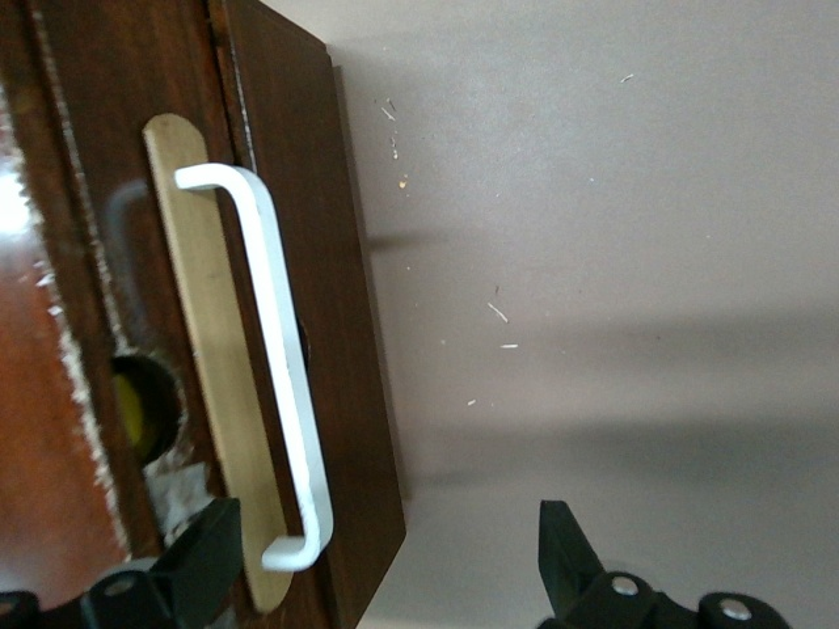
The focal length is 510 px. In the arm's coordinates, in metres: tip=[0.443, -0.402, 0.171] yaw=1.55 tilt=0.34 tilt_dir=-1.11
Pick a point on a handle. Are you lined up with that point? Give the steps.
Handle: at (278, 380)
Going straight down, the gripper lands at: (489, 351)
Gap right in the image ≈ -0.053 m
Gap up in the image ≈ 0.033 m (as if seen from straight overhead; perspective puts the point's pixel below the landing spot)
Image right, in the arm's axes = (cos(yaw), sin(yaw)) = (cos(1.55), sin(1.55)) = (0.021, 1.000)
Image up, in the arm's axes = (-sin(yaw), cos(yaw)) = (-1.000, 0.021)
Move = gap right × image right + gap up × image up = -0.053 × (0.021, 1.000) + 0.033 × (-1.000, 0.021) = (-0.034, -0.052) m
New position = tip + move = (0.443, -0.402) + (-0.034, -0.052) = (0.409, -0.454) m
Length of the move = √((-0.034)² + (-0.052)²) = 0.062 m
Lined up (within 0.02 m)? 0.062 ≥ 0.02, so no
